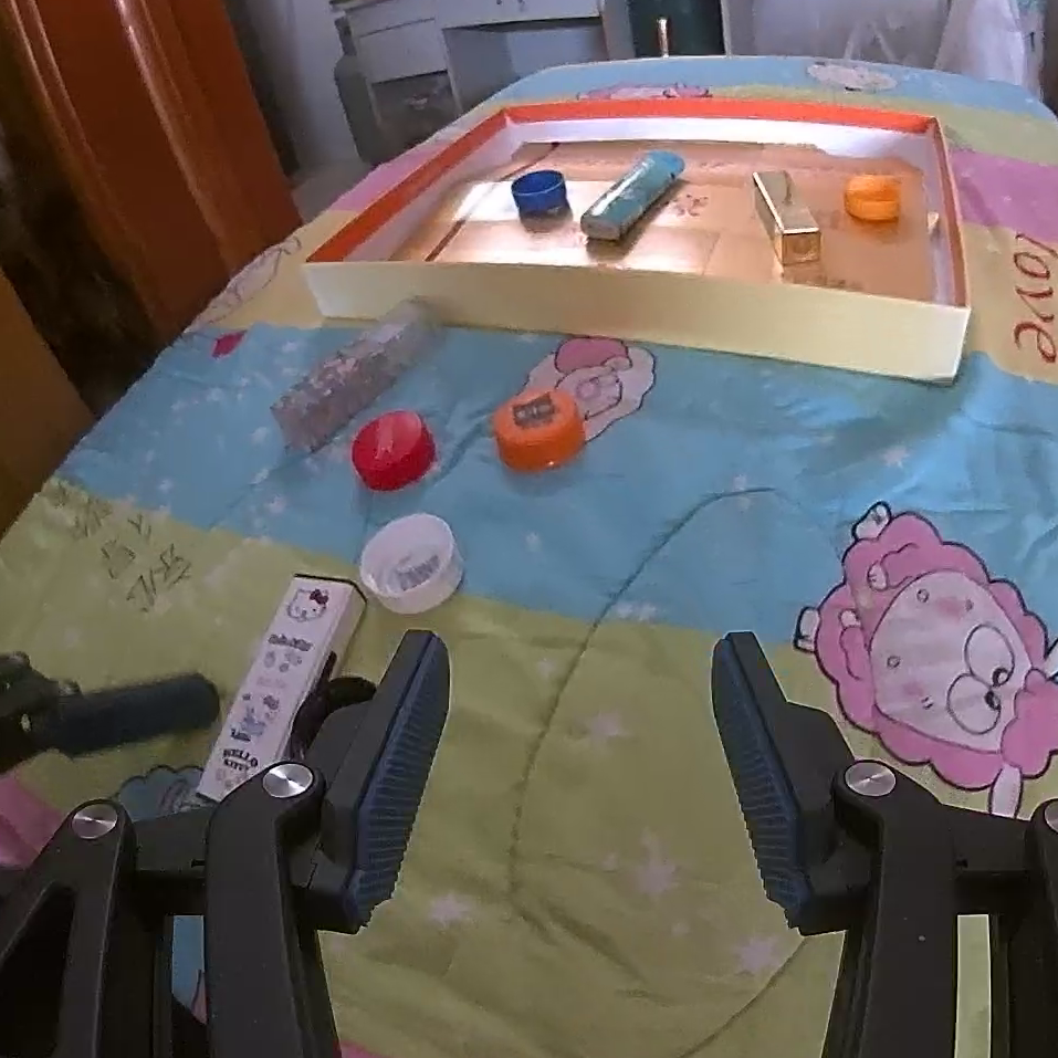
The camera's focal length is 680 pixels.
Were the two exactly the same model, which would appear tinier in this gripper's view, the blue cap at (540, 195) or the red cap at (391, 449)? the blue cap
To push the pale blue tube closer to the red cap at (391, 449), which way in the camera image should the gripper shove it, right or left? left
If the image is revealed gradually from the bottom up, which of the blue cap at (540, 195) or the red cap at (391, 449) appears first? the red cap
